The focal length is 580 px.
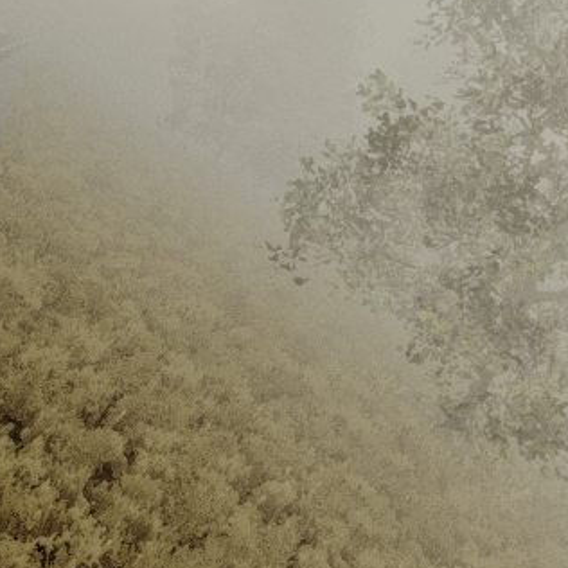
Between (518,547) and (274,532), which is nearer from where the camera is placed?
(274,532)

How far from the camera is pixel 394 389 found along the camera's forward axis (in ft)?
51.0

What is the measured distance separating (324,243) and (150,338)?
16.5 ft

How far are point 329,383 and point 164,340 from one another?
432 centimetres

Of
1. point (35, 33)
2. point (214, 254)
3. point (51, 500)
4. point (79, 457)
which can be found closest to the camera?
point (51, 500)

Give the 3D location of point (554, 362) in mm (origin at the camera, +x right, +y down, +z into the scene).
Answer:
(4877, 1352, 10252)

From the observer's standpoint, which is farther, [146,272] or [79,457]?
[146,272]

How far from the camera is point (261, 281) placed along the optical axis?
1893 centimetres

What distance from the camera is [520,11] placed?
10.0 m

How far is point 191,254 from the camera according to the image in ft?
54.8

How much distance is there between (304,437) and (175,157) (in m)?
28.8

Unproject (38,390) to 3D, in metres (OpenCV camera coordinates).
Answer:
(-2.81, 1.18, 7.17)

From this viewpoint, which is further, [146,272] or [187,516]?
[146,272]

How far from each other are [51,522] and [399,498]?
626cm

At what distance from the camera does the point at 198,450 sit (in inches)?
300

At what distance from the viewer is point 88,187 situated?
54.9ft

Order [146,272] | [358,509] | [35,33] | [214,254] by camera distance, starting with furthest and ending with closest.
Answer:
[35,33] > [214,254] > [146,272] > [358,509]

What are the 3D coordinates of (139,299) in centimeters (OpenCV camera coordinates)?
(-282, 22, 1183)

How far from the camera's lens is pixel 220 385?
9.95 m

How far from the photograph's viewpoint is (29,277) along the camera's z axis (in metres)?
9.12

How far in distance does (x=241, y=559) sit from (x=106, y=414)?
109 inches
